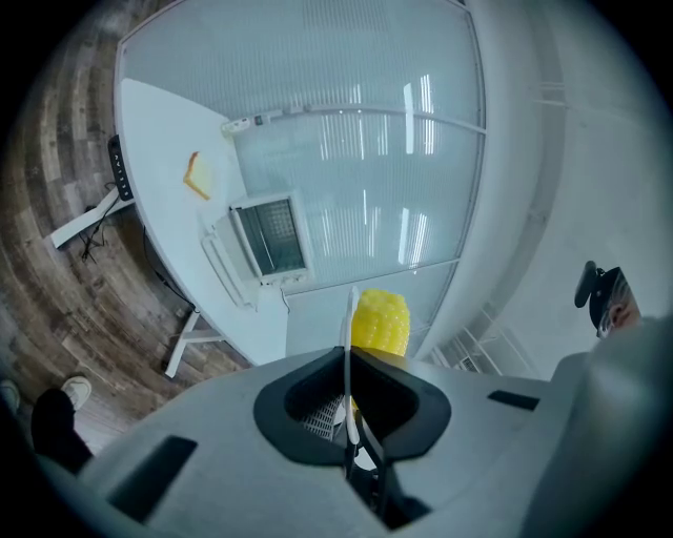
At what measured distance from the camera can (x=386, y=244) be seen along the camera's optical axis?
1068 millimetres

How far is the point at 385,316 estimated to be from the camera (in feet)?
0.375

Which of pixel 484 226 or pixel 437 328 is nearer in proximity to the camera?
pixel 484 226

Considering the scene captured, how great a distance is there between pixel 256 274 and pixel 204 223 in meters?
0.360

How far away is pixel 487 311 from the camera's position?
2040 mm

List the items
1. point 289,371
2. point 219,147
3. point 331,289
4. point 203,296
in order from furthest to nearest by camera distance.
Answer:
point 331,289, point 219,147, point 203,296, point 289,371

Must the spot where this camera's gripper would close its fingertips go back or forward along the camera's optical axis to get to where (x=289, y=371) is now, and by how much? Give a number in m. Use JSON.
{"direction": "back", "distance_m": 0.040}

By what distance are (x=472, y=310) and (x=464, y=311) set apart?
258mm

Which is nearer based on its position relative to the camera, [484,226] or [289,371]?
[289,371]

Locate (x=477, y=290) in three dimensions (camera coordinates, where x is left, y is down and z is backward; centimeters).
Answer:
(-183.3, 27.9, -173.6)

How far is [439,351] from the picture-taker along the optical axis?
2656mm

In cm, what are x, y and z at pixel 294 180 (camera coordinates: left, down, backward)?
(23.5, -46.0, -73.6)

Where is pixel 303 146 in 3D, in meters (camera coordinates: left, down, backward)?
(0.183, -0.602, -0.651)

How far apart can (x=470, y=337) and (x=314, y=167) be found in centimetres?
344.4

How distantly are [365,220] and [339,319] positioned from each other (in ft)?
3.023

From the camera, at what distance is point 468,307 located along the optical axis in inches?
76.47

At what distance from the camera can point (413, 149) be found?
73.8 centimetres

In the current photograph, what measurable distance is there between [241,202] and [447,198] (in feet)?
4.039

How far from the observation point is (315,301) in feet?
4.040

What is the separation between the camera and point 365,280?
3.991ft

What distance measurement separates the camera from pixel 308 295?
1185 millimetres

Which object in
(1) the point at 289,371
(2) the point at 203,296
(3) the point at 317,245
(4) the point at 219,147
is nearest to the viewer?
(1) the point at 289,371

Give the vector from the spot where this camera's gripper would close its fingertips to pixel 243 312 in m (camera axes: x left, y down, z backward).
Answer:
(0.370, 0.107, -0.418)

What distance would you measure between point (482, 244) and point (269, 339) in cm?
192.5

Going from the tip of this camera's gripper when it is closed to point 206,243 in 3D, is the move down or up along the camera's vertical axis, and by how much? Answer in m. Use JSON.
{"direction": "up", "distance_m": 0.127}

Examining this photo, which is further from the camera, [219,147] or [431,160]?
[431,160]

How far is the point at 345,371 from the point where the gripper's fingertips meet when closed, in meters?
0.021
